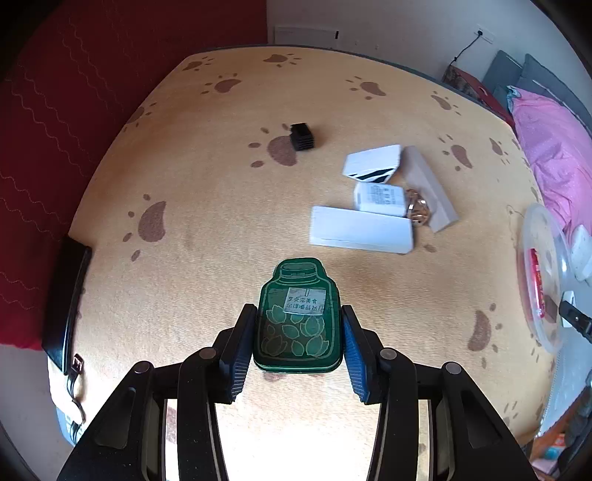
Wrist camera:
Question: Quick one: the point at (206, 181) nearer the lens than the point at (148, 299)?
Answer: no

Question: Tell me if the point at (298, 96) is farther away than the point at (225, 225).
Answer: yes

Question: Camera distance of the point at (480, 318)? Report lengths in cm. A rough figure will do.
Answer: 18

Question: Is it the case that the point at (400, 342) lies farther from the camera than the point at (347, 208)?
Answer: no

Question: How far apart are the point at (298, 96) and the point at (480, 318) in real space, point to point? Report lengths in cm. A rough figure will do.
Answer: 35

